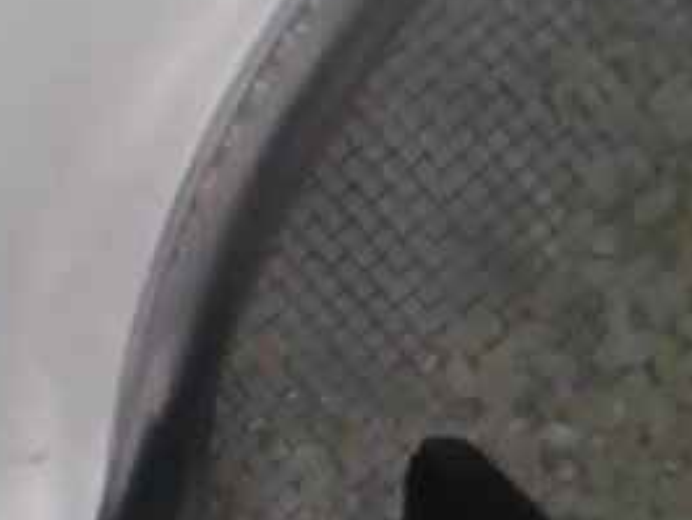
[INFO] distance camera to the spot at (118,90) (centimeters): 12.9
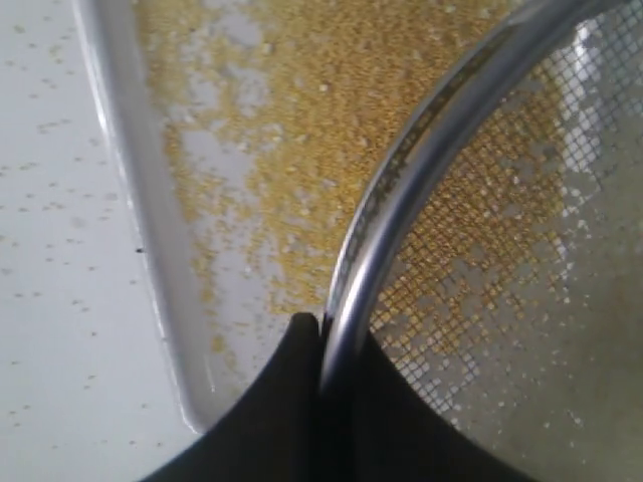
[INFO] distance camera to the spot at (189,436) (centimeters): 22.5
